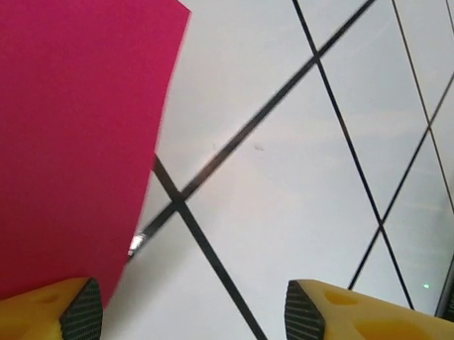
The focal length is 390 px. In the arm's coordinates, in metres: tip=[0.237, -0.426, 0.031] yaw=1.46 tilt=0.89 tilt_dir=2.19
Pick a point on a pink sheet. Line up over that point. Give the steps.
Pink sheet: pixel (25, 43)
Spot straight below the gripper: (140, 280)
Error right in the image ~ -0.035 m
Error up in the image ~ 0.061 m
Image right, in the arm's axes = (cos(yaw), sin(yaw)) = (cos(1.46), sin(1.46)) = (0.111, 0.994)
Image up, in the arm's axes = (-sin(yaw), cos(yaw)) = (-0.994, 0.111)
Move = error right * image right + error up * image up = -0.035 * (0.111, 0.994) + 0.061 * (-0.994, 0.111) = (-0.065, -0.028) m
New position = tip + move = (0.237, -0.426) + (-0.065, -0.028) = (0.172, -0.454) m
Distance to move = sqrt((-0.065)**2 + (-0.028)**2) = 0.071 m
Lined up already (within 0.02 m)? 0.071 >= 0.02, so no
